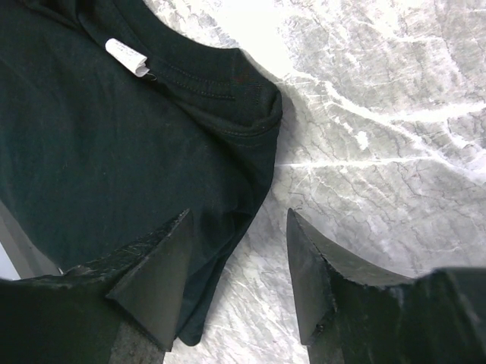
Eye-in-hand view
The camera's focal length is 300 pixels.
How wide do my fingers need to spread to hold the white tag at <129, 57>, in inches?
About 0.5 inches.

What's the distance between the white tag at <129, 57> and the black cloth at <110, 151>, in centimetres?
About 6.9 centimetres.

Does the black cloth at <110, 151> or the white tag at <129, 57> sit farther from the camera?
The black cloth.

